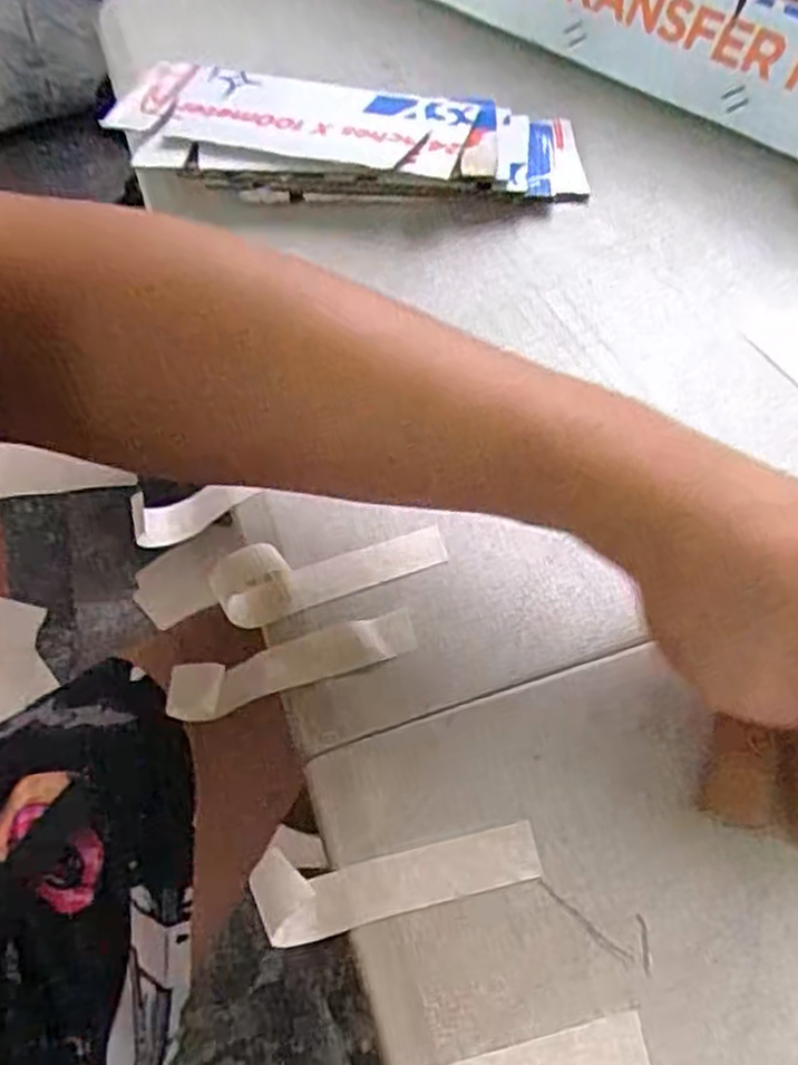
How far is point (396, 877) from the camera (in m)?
0.244
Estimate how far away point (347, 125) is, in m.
0.460
